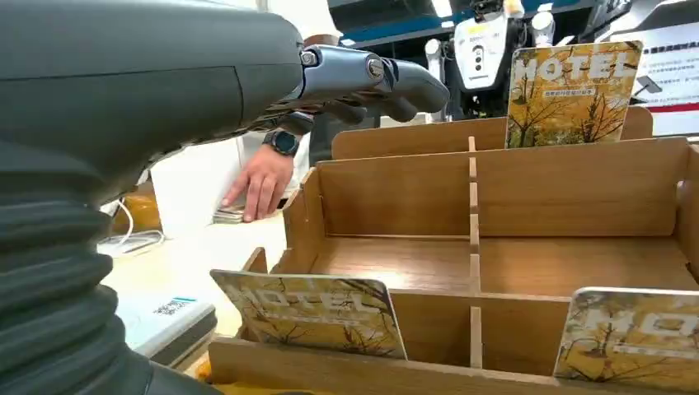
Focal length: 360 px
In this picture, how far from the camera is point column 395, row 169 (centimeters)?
20.9 centimeters

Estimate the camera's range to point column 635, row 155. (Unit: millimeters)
176 millimeters

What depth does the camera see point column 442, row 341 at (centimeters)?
12.8 centimeters

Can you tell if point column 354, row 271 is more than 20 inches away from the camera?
No

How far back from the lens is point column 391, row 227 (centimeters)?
22.1 centimeters

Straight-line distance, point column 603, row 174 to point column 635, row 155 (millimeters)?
16 millimeters

